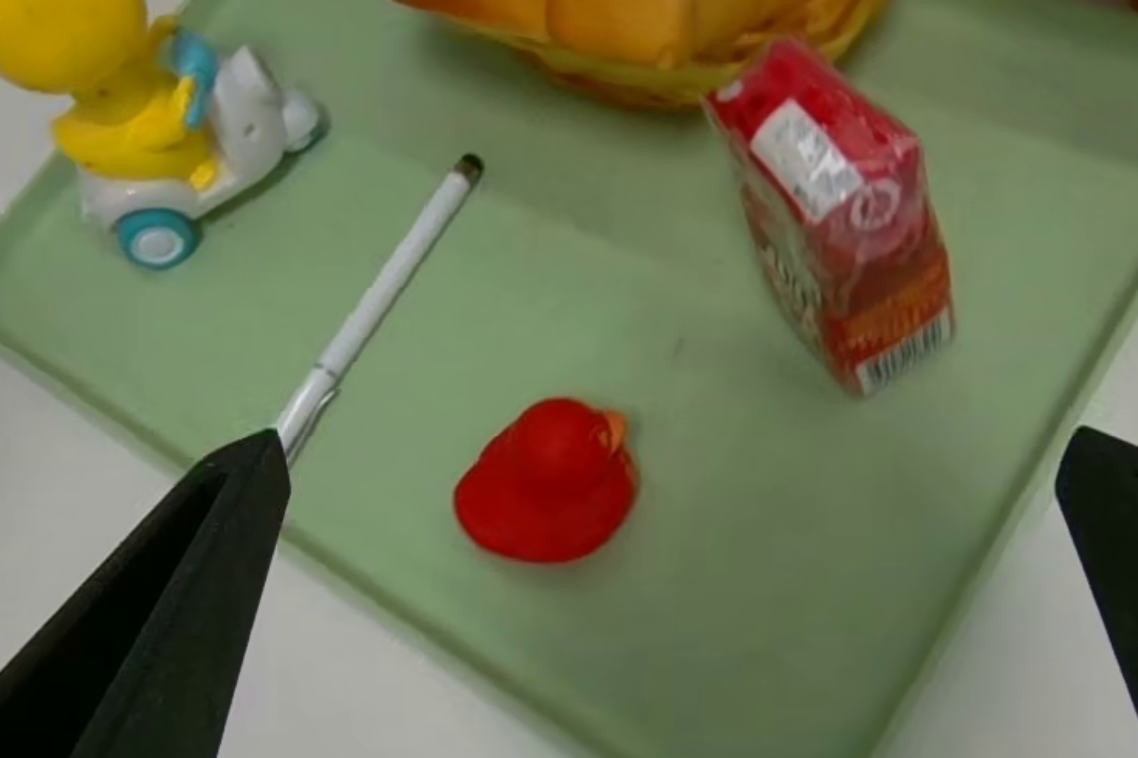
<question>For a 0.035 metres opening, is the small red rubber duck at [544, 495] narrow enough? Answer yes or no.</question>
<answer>no</answer>
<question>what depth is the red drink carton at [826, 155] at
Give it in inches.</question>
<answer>8.1</answer>
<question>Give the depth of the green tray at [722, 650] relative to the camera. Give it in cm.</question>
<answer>26.6</answer>
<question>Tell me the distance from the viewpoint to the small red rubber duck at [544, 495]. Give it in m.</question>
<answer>0.264</answer>
